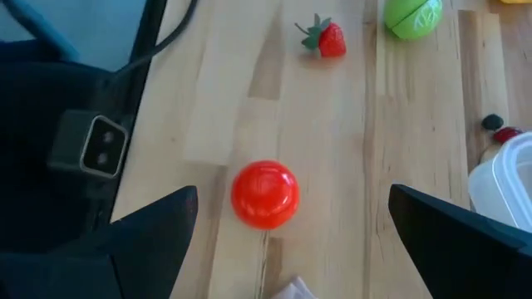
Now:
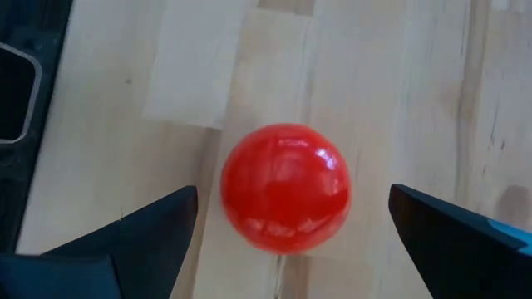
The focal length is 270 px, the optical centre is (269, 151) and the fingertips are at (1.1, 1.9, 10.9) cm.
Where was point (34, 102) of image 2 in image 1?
[123, 153]
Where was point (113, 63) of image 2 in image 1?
[164, 130]
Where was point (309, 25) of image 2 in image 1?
[277, 105]
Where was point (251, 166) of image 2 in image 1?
[246, 183]
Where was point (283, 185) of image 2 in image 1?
[263, 193]
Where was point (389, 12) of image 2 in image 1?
[321, 97]
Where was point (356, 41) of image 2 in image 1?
[304, 113]
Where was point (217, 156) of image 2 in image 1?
[225, 181]
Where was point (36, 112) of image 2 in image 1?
[122, 159]
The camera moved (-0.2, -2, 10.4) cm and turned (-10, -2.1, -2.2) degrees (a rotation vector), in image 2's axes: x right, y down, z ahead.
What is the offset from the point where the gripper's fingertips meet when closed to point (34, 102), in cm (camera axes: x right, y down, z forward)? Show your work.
Same point in image 1: (123, 153)
Lens distortion: small
Without the rotation = (123, 153) rotated by (10, 2.1, 2.2) degrees = (134, 100)
Shift in x = 134 - 34 = 100 px
Pixels from centre = 134 - 269 = -135 px
Depth = (focal length × move right - pixels from centre × move ahead) / shift = (270 × (-0.2) - (-135) × 10.4) / 100 = (-54 - (-1404)) / 100 = 1350 / 100 = 13.5 cm
Right of the camera ≈ -11.9 cm
Down from the camera ≈ -2.5 cm
From the fingertips = (right, down, depth) - fingertips = (-11.9, -2.5, 13.5) - (1.1, 1.9, 10.9) = (-13.0, -4.4, 2.6) cm
Between the fingers? no
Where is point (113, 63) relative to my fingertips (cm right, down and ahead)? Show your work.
Same point in image 1: (164, 130)
Lens distortion: small
Without the rotation = (164, 130) rotated by (10, 2.1, 2.2) degrees = (174, 78)
Shift in x = 174 - 113 = 61 px
Pixels from centre = 174 - 269 = -95 px
Depth = (focal length × move right - pixels from centre × move ahead) / shift = (270 × (-0.2) - (-95) × 10.4) / 61 = (-54 - (-988)) / 61 = 934 / 61 = 15.3 cm
Right of the camera = (x - centre x) × depth / focal length = (113 - 269) × 15.3 / 270 = -8.8 cm
Down from the camera = (y - centre y) × depth / focal length = (63 - 151) × 15.3 / 270 = -5.0 cm
From the fingertips = (right, down, depth) - fingertips = (-8.8, -5.0, 15.3) - (1.1, 1.9, 10.9) = (-9.9, -6.9, 4.4) cm
Between the fingers? no
